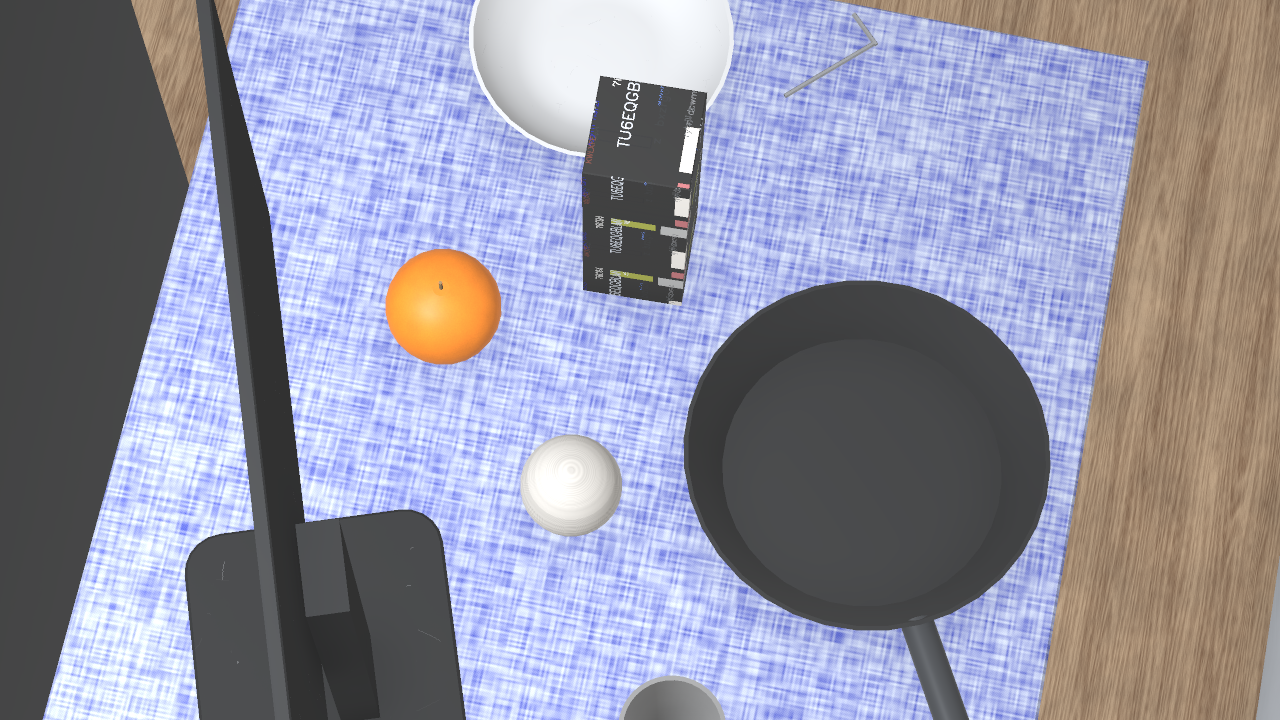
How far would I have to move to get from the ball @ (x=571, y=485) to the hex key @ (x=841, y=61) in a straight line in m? 0.38 meters
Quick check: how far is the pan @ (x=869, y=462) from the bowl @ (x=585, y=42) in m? 0.36 meters
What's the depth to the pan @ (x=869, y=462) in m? 2.12 meters
